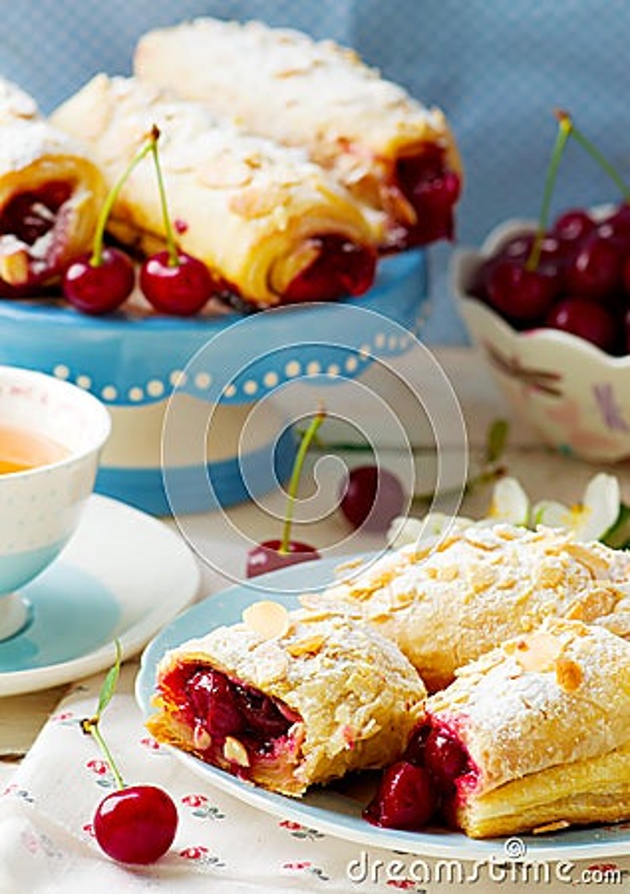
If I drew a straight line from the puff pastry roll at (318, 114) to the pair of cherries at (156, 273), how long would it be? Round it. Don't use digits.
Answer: ten centimetres
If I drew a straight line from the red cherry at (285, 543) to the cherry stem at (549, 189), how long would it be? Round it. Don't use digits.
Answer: nineteen centimetres
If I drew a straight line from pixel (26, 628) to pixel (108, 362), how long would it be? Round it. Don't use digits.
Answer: ten centimetres
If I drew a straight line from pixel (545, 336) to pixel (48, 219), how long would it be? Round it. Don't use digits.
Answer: sixteen centimetres
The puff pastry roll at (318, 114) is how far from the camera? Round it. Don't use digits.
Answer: eighty-two centimetres
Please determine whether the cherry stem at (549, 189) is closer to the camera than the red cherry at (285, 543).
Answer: no
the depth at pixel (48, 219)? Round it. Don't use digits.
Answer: seventy-seven centimetres
